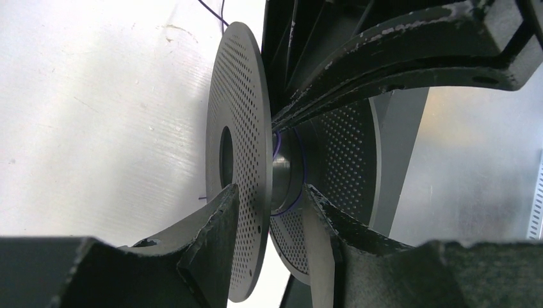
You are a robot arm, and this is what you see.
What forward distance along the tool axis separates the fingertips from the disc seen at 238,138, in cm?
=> 3.1 centimeters
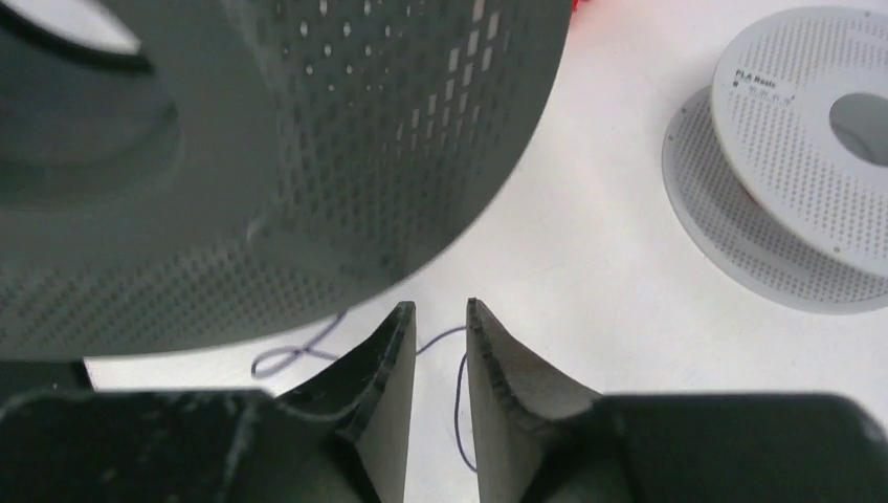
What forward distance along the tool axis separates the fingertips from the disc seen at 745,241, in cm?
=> 12.4 centimeters
